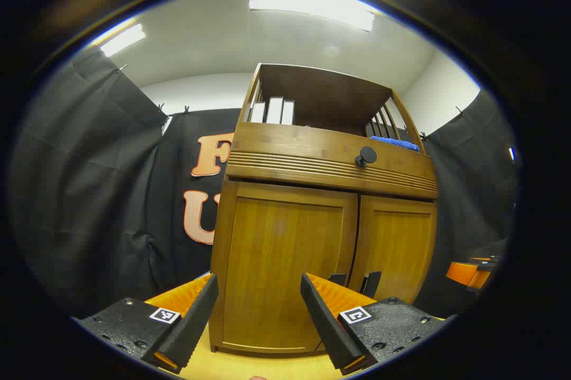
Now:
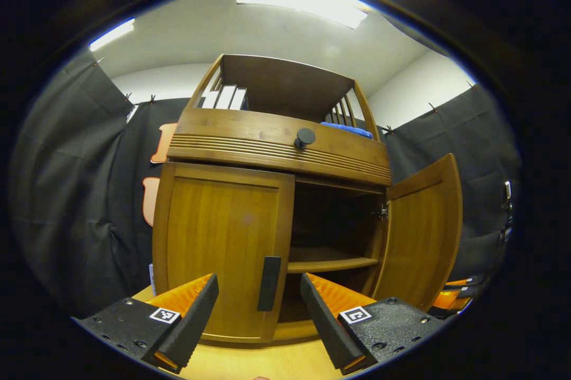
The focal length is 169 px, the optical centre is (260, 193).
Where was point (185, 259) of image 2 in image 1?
[245, 280]
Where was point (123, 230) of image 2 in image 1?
[161, 242]
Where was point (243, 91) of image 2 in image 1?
[291, 104]
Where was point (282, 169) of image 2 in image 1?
[345, 188]
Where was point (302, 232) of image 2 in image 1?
hidden
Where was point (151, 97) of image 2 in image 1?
[184, 108]
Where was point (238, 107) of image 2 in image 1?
[290, 121]
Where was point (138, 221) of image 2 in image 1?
[178, 234]
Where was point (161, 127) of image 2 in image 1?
[200, 139]
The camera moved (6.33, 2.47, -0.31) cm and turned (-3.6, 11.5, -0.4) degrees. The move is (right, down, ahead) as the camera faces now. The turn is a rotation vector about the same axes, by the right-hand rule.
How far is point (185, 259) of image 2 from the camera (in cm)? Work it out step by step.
Same point in image 1: (245, 280)
Lens distortion: too large to triangulate
Depth ≈ 30.1 cm
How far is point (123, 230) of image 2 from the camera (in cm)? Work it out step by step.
Same point in image 1: (161, 242)
Lens distortion: too large to triangulate
Depth ≈ 74.3 cm
